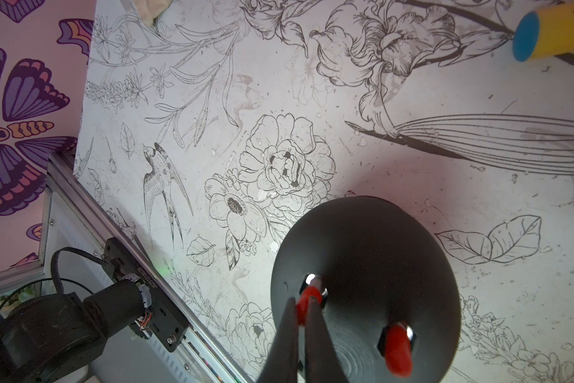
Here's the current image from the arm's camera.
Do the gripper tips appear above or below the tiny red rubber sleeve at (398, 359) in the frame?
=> Above.
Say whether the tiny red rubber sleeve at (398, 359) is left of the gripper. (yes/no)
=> No.
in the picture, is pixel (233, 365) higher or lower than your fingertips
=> Lower.
